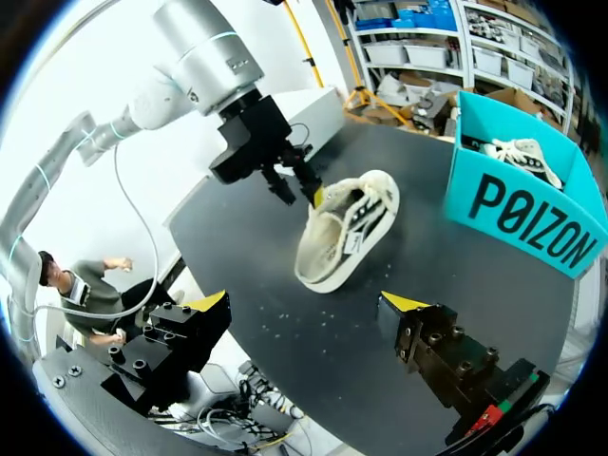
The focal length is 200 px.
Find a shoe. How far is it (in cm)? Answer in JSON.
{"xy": [355, 214], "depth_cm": 27.8}
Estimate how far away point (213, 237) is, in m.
0.51
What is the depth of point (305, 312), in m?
0.31
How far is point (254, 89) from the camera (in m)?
0.20
